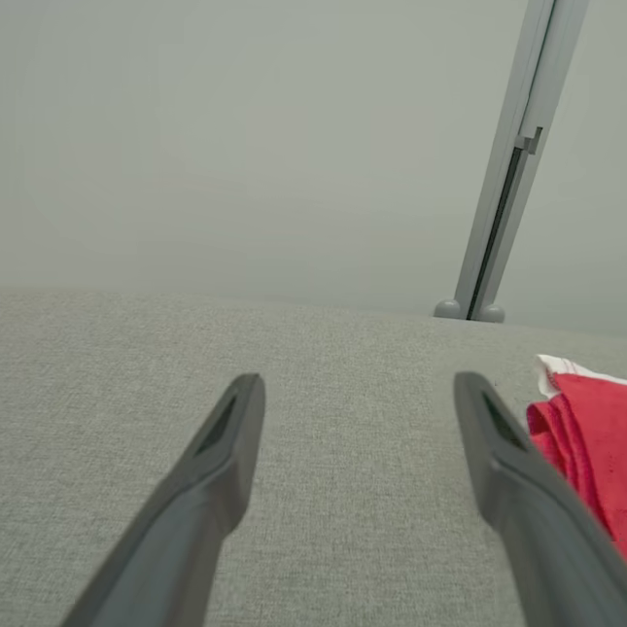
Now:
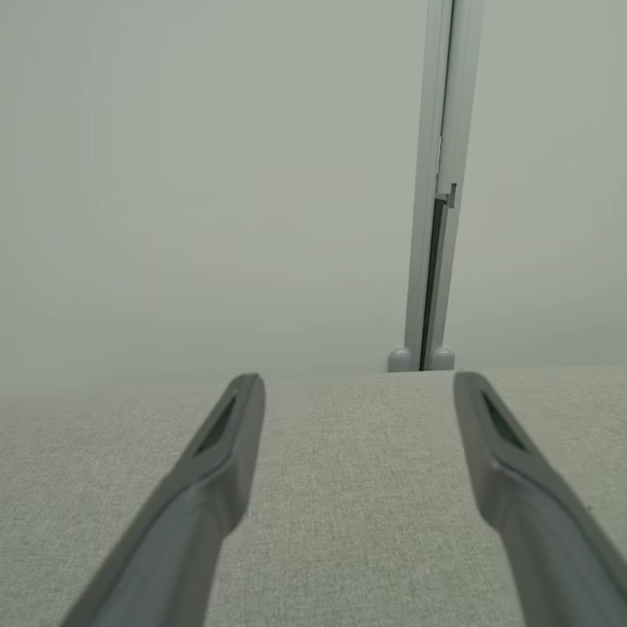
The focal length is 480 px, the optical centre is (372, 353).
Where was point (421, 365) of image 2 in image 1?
[469, 316]
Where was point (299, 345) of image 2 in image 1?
[347, 280]
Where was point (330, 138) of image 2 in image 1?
[414, 57]
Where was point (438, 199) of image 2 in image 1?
[517, 146]
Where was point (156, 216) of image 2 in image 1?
[218, 121]
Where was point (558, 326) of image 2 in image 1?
[619, 298]
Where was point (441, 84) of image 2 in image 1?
[547, 11]
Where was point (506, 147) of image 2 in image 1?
[604, 93]
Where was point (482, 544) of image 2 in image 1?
hidden
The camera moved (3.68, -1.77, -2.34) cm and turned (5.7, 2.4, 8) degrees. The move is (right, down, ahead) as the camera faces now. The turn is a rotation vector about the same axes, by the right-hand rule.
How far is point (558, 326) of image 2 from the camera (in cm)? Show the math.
Same point in image 1: (619, 298)
Lens distortion: small
Corrected for the turn = (619, 298) rotated by (-5.7, -2.4, -8) degrees = (586, 315)
Shift in x = 586 - 558 = 28 px
Pixels from centre = 586 - 372 = 214 px
Depth = (focal length * move right - pixels from centre * move ahead) / shift = (480 * 3.68 - 214 * (-2.34)) / 28 = (1766.4 - (-500.76)) / 28 = 2267.16 / 28 = 81.0 cm
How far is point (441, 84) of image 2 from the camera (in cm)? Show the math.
Same point in image 1: (547, 11)
Lens distortion: too large to triangulate
Depth ~ 63.2 cm
